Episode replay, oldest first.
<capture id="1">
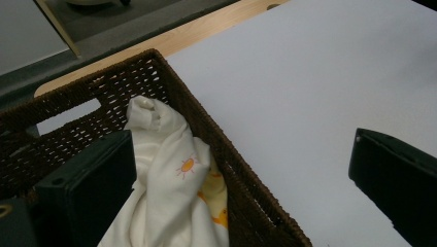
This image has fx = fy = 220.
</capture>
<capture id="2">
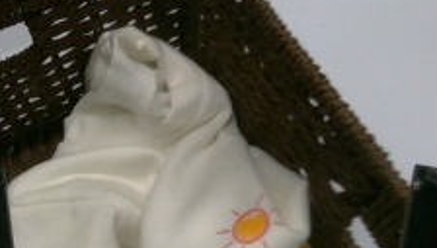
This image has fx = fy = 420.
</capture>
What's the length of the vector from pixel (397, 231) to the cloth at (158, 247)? Just about 8.7 centimeters.
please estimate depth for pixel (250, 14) I'd say 17.5 centimeters.
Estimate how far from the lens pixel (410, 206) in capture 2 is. Its depth is about 9.2 centimeters.
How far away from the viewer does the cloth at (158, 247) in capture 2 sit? About 16.9 centimeters.
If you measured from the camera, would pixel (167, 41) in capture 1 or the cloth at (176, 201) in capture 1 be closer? Should be the cloth at (176, 201) in capture 1.
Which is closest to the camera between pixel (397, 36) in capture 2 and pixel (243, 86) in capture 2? Closer: pixel (243, 86) in capture 2
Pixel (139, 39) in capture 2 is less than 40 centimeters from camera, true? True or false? true
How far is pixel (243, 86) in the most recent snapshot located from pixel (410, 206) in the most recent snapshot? I'd say 12.4 centimeters.
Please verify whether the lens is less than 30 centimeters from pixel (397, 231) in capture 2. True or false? true
